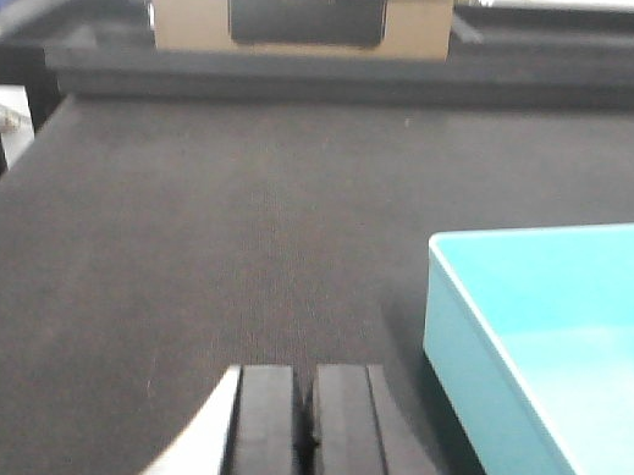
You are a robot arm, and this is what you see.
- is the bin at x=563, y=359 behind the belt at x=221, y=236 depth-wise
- no
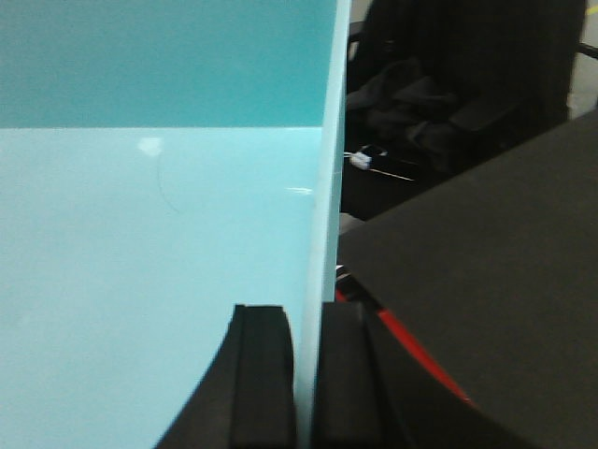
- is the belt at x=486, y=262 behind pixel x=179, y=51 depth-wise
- yes
